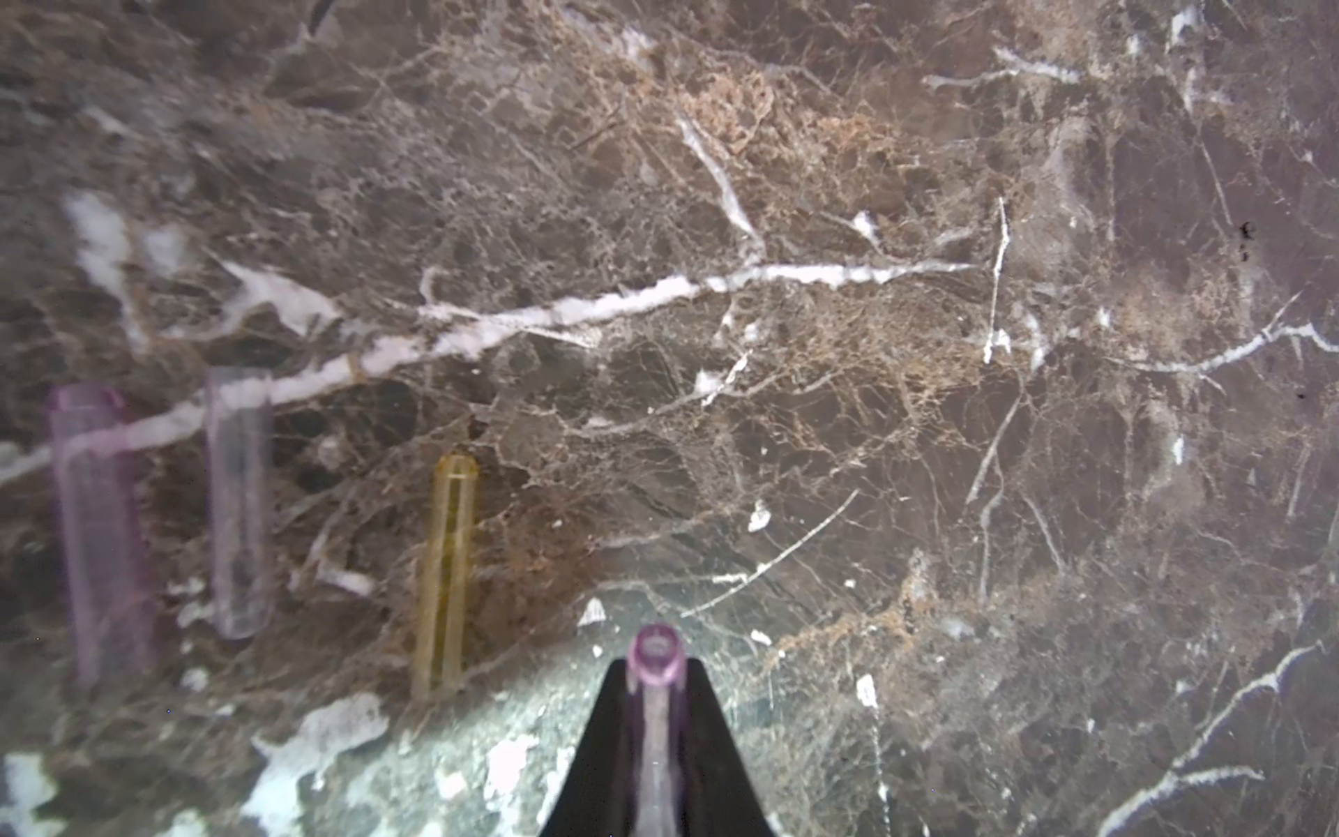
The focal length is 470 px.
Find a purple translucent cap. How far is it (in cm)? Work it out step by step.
Location: (657, 660)
Opposite edges: (628, 655), (685, 655)
Size in pixels = 685 - 628 = 57 px
Real size ≈ 1.1 cm
Distance from the camera = focal length × real size / size in pixels = 470 × 1.1 / 57 = 9.1 cm
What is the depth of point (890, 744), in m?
0.15
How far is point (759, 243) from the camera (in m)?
0.13
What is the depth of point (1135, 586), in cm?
19.9
